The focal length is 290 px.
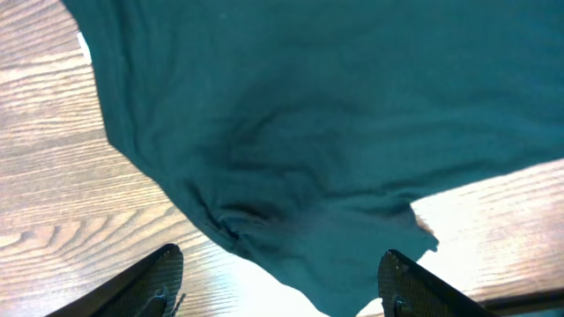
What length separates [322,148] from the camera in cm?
28.3

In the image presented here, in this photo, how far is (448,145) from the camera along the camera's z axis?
0.283m

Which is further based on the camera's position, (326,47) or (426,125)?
(426,125)

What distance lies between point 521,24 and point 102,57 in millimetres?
371

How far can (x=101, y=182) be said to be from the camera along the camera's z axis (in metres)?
0.293

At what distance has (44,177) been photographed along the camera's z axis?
291 mm

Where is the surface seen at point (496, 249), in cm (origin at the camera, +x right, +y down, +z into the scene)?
(24.4, 10.4, 32.5)

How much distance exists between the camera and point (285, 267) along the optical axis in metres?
0.323

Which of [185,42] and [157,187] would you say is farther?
[157,187]

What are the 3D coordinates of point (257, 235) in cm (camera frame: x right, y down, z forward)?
(-2.8, 8.3, 31.0)

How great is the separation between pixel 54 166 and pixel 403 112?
35.1cm

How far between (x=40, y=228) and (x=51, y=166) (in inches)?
3.05

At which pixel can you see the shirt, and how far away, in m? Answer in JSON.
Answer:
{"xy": [318, 132], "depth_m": 0.278}

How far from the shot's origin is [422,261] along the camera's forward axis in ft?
1.076

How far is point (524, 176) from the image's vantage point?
298 mm

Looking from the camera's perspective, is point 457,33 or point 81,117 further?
point 81,117

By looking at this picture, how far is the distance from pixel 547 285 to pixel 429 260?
0.498 ft

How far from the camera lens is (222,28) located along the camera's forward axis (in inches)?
9.74
